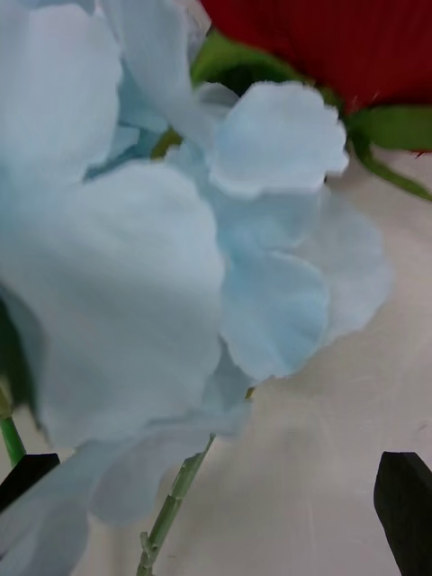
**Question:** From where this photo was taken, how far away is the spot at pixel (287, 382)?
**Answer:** 12.4 centimetres

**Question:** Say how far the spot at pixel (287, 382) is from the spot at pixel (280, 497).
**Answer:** 4.6 centimetres

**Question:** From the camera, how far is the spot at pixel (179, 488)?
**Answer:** 13.4 centimetres

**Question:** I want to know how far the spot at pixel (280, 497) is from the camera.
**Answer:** 13.2 centimetres

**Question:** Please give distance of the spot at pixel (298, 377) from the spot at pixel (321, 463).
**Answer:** 3.5 centimetres

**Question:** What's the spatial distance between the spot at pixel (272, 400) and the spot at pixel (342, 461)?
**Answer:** 3.5 centimetres

